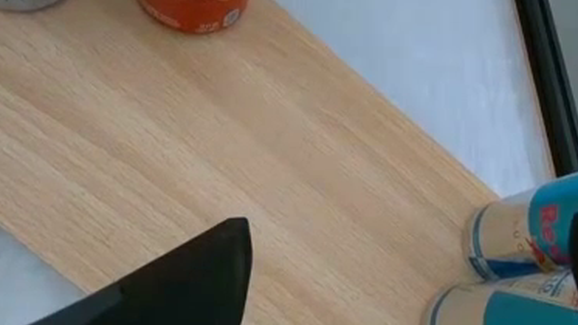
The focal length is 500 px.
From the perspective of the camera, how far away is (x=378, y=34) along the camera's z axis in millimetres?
392

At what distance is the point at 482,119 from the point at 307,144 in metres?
0.168

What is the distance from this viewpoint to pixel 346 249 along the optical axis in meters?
0.295

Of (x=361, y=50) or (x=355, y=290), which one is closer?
(x=355, y=290)

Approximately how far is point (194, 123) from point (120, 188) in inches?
2.09

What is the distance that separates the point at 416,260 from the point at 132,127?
0.593 feet

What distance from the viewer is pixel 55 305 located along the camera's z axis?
296 mm

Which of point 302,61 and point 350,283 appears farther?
point 302,61

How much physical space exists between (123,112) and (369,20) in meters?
0.204

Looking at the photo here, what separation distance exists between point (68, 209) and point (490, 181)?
0.940 ft

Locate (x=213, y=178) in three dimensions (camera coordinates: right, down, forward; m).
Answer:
(-0.041, 0.009, 0.291)

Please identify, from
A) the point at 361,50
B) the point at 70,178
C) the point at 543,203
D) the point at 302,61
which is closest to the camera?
the point at 543,203

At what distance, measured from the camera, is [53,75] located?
0.943 feet

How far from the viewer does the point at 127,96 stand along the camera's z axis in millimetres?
293

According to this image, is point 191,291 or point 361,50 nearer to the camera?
point 191,291

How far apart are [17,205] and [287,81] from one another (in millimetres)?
157

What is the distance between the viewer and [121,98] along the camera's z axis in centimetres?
29.2

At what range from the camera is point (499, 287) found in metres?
0.233

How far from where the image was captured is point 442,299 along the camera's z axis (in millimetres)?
279

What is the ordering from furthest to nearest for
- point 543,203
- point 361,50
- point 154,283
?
point 361,50
point 543,203
point 154,283

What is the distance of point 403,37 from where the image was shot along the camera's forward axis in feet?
1.301

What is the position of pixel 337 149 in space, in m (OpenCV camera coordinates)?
(0.030, -0.008, 0.311)

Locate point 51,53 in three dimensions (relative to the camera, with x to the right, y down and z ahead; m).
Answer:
(-0.126, -0.059, 0.290)
